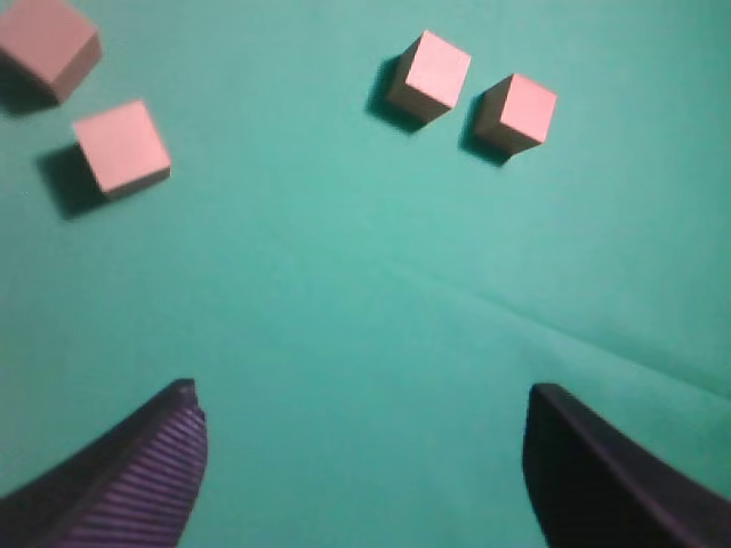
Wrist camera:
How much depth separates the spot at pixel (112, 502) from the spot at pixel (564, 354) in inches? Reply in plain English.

The gap is 10.3 in.

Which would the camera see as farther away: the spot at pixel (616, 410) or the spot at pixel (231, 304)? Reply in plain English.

The spot at pixel (616, 410) is further.

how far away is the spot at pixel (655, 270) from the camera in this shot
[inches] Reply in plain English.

I'd say 14.7 in.

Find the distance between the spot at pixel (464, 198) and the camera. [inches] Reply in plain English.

Depth: 12.8 in.

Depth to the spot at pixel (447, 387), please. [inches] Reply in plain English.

12.4 in, roughly.

